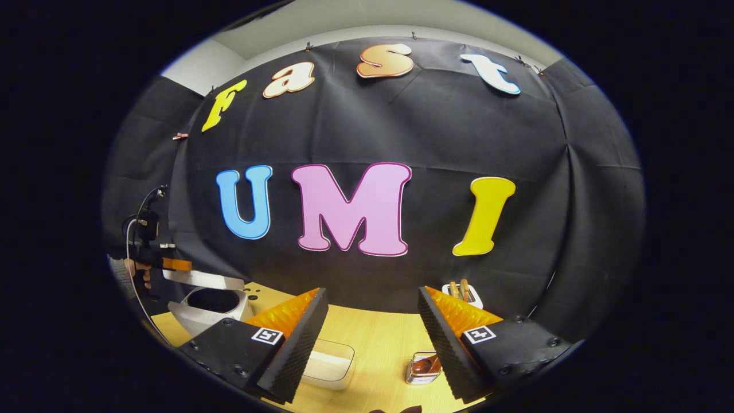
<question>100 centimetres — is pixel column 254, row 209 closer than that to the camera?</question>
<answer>Yes.</answer>
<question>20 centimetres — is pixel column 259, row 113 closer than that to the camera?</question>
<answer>No.</answer>
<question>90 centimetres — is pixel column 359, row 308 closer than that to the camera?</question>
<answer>Yes.</answer>
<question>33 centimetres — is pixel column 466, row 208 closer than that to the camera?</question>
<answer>No.</answer>
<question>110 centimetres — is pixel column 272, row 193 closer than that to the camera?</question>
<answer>Yes.</answer>
